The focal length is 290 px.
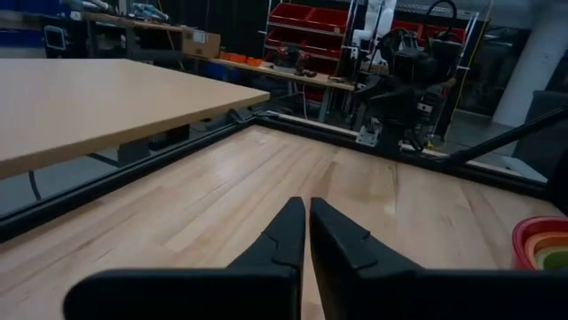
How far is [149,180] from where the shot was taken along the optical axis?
44.8 centimetres

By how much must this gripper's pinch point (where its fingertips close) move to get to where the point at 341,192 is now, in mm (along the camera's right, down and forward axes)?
(88, 33, 403)

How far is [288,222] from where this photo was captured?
0.083 meters

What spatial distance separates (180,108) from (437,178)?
2.056 feet

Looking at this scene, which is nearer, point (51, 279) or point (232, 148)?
point (51, 279)

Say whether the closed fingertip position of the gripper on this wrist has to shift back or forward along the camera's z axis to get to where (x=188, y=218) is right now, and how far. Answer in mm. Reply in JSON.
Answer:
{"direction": "forward", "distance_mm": 269}

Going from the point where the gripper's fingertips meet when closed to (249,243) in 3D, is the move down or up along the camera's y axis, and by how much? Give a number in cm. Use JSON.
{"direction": "down", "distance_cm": 7.9}

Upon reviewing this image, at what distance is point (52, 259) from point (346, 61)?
3.057 metres

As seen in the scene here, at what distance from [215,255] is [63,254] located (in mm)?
152

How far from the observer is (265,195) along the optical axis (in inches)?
18.21

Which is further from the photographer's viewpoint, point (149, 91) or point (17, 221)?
point (149, 91)

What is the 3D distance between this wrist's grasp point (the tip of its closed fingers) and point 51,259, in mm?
309

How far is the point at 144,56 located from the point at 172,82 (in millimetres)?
1619

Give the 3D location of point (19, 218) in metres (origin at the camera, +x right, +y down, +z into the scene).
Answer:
(-0.287, 0.060, 0.307)

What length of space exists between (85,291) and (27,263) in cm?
33.7

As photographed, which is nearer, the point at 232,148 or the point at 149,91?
the point at 232,148

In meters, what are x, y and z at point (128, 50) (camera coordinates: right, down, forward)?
(-1.245, -0.887, 2.246)

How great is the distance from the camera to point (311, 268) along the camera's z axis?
32.8 centimetres

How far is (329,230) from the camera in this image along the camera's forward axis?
0.080 meters

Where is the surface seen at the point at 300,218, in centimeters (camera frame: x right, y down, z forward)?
(0.4, 1.7, 8.7)

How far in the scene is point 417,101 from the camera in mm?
511

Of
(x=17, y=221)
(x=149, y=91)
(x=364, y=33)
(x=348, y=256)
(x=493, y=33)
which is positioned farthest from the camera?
(x=493, y=33)

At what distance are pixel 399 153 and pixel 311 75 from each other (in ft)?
7.476

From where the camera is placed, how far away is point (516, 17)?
412.3 centimetres

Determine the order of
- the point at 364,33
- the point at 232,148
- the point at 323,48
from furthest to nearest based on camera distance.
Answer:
the point at 323,48
the point at 364,33
the point at 232,148

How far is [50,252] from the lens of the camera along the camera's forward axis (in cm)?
28.9

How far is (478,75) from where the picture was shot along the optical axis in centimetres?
446.8
